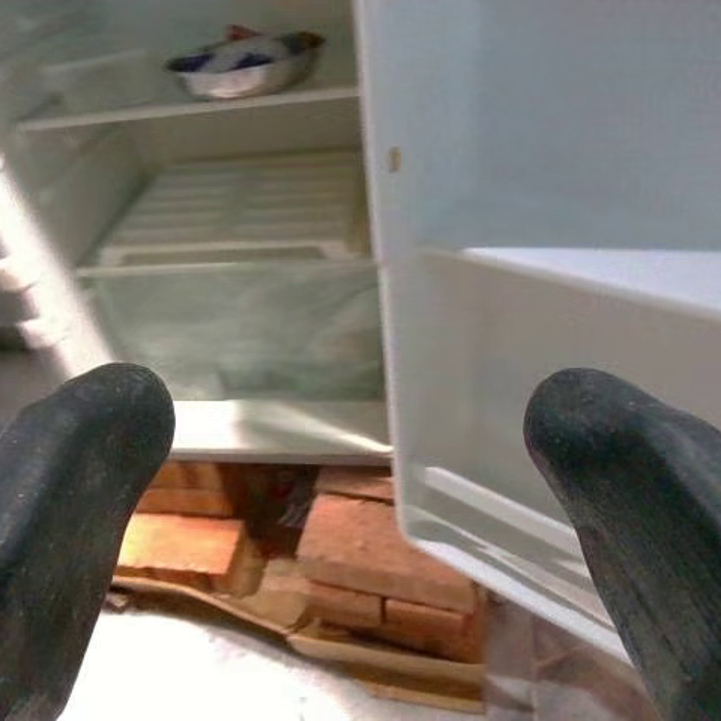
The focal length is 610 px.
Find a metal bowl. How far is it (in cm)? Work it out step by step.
Location: (244, 62)
Edges: (178, 79), (318, 59)
Size in the image = √((318 − 178)² + (79 − 59)²) = 141 px
True size ≈ 13.4 cm
Depth = focal length × true size / size in the image = 610 × 13.4 / 141 = 58.0 cm
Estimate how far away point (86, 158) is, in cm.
75.8
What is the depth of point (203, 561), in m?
0.870
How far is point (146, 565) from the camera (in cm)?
87.6
